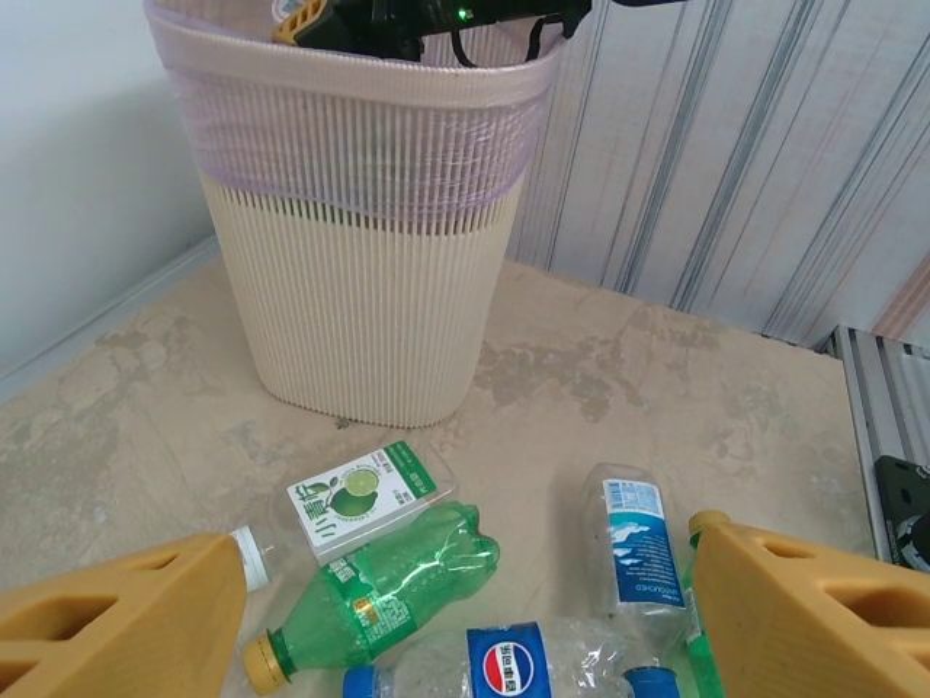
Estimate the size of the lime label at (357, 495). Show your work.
True span ≈ 9.1 cm
Endpoints: (301, 520), (423, 468)
Apparent span = √((423 − 301)² + (520 − 468)²) = 133 px
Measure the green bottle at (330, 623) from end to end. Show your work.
True span ≈ 15.4 cm
Endpoints: (247, 671), (483, 536)
Apparent span = √((483 − 247)² + (671 − 536)²) = 272 px
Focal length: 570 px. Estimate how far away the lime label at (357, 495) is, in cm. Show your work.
Distance = focal length × true span / apparent span = 570 × 9.1 / 133 = 39.0 cm
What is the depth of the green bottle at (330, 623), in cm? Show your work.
Distance = focal length × true span / apparent span = 570 × 15.4 / 272 = 32.3 cm
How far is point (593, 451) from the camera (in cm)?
49.4
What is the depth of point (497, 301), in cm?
64.6
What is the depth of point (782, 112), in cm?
57.2
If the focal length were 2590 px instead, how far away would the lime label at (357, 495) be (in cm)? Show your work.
Distance = focal length × true span / apparent span = 2590 × 9.1 / 133 = 177.2 cm
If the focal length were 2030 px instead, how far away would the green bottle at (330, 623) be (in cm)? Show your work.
Distance = focal length × true span / apparent span = 2030 × 15.4 / 272 = 114.9 cm
